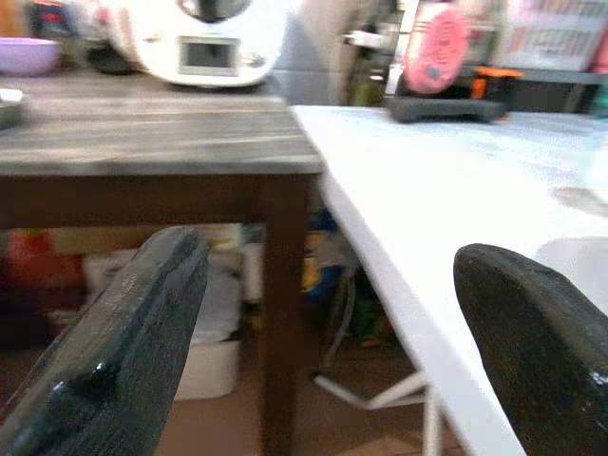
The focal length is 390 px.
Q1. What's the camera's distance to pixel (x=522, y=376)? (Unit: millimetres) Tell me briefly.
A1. Pixel (x=522, y=376) is at a depth of 75 millimeters.

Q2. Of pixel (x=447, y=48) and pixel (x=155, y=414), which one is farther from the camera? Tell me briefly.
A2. Between pixel (x=447, y=48) and pixel (x=155, y=414), the one that lies farther from the camera is pixel (x=447, y=48).

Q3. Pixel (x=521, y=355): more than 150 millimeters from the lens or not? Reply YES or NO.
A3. NO

